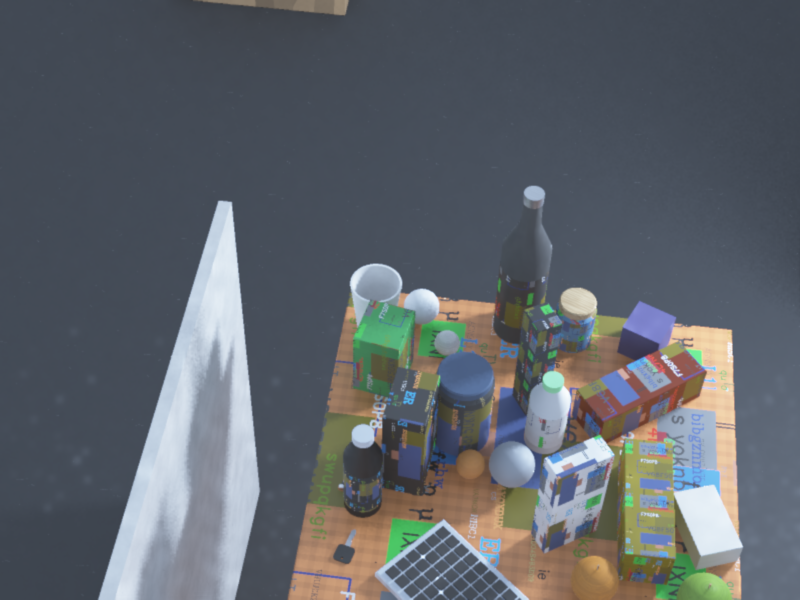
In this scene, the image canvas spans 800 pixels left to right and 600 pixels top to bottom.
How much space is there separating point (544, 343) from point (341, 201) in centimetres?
143.5

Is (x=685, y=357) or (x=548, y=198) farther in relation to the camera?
(x=548, y=198)

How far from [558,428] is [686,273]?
50.99 inches

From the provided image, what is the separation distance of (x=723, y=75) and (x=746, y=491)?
1.318 meters

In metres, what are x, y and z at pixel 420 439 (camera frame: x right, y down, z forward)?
(0.028, 0.193, 1.917)

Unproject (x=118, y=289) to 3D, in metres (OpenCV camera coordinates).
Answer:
(-0.640, -0.024, 3.156)

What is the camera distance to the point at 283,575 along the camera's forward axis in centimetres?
268.8

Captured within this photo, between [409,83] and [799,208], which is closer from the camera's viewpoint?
[799,208]

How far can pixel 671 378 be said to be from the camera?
6.869 feet

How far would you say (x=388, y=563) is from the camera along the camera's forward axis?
6.345ft

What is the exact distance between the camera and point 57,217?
10.824ft

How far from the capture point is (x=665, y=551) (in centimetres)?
189.0

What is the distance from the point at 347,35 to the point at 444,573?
2.158 m

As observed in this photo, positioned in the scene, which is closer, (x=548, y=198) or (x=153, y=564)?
(x=153, y=564)

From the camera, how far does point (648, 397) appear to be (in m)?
2.069

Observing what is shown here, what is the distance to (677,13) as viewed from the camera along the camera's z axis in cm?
386.6

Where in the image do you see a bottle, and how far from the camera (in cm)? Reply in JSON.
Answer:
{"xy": [547, 414], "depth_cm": 200.2}

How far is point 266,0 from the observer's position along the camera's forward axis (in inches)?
150.25
